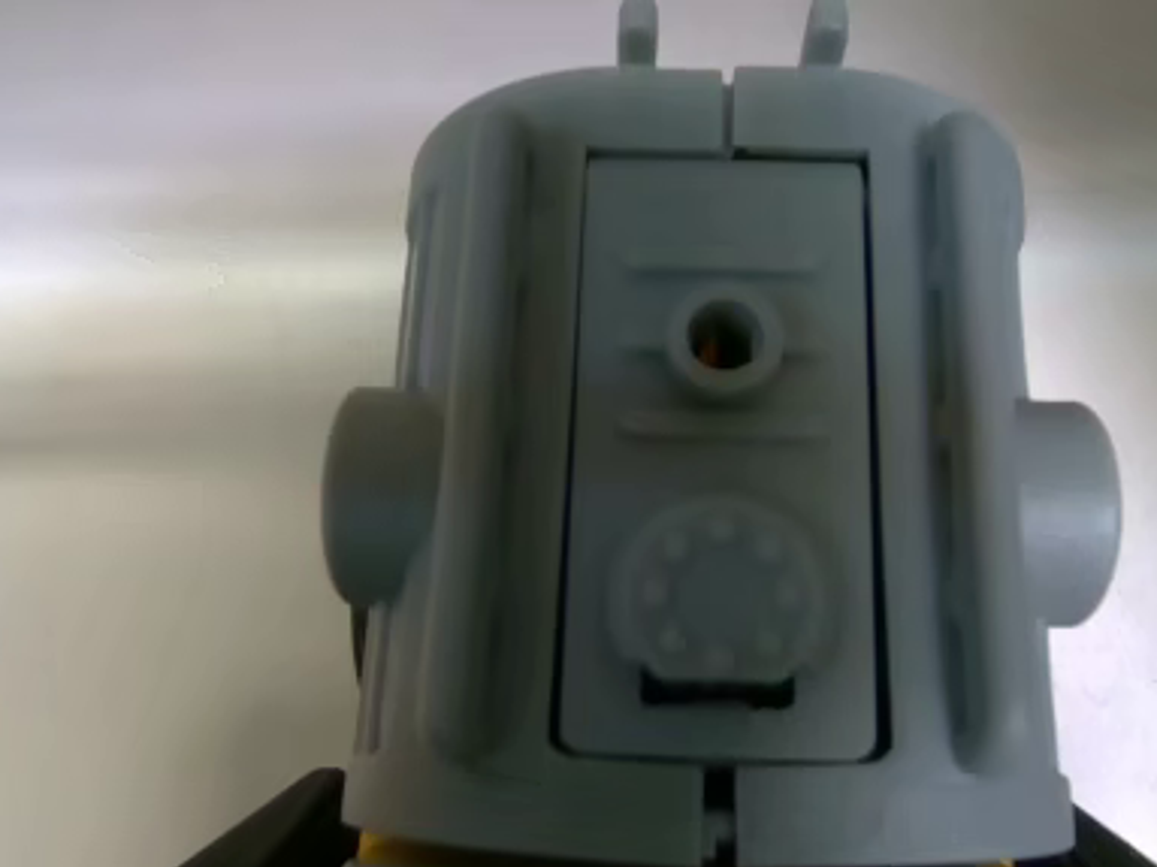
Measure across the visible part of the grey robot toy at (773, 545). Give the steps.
Actual span ≈ 6.1 cm
Edge pixels: (327, 545), (1116, 545)
Apparent span = 1116 - 327 = 789 px
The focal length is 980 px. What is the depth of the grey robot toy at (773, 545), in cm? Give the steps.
Distance = focal length · actual span / apparent span = 980 · 6.1 / 789 = 7.6 cm
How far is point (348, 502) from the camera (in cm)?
7.7
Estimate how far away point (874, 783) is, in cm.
7.0
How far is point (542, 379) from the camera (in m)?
0.077
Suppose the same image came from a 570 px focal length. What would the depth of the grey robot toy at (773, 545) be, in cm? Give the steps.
Distance = focal length · actual span / apparent span = 570 · 6.1 / 789 = 4.4 cm
